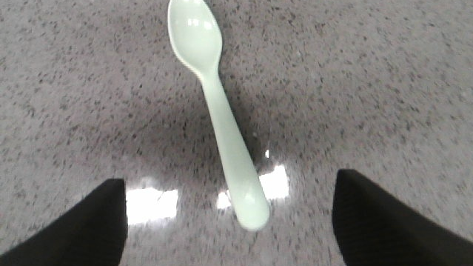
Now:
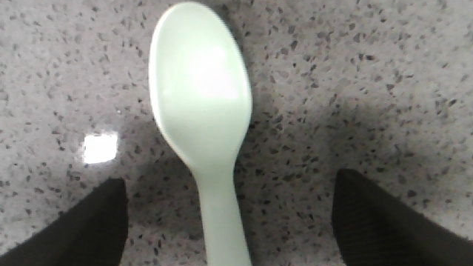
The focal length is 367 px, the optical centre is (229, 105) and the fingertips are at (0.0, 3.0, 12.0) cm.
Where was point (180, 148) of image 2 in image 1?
[184, 58]
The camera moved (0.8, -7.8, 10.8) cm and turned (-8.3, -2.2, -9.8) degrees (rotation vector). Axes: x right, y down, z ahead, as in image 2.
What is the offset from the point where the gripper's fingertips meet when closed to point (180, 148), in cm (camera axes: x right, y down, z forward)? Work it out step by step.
Match in image 1: (184, 58)
Lens distortion: small
Without the rotation = (184, 58) rotated by (8.3, 2.2, 9.8) degrees = (211, -3)
Shift in y = -3 − 148 = -151 px
Pixels from centre = -3 − 105 = -108 px
Depth = (focal length × move down − pixels from centre × move ahead) / shift = (367 × (-7.8) − (-108) × 10.8) / (-151) = (-2862.6 − (-1166.4)) / (-151) = -1696.2 / (-151) = 11.2 cm
Right of the camera = (x − centre x) × depth / focal length = (180 − 229) × 11.2 / 367 = -1.5 cm
Down from the camera = (y − centre y) × depth / focal length = (148 − 105) × 11.2 / 367 = 1.3 cm
From the fingertips = (right, down, depth) − fingertips = (-1.5, 1.3, 11.2) − (0.0, 3.0, 12.0) = (-1.5, -1.7, -0.8) cm
Is that point where the fingertips would close? no
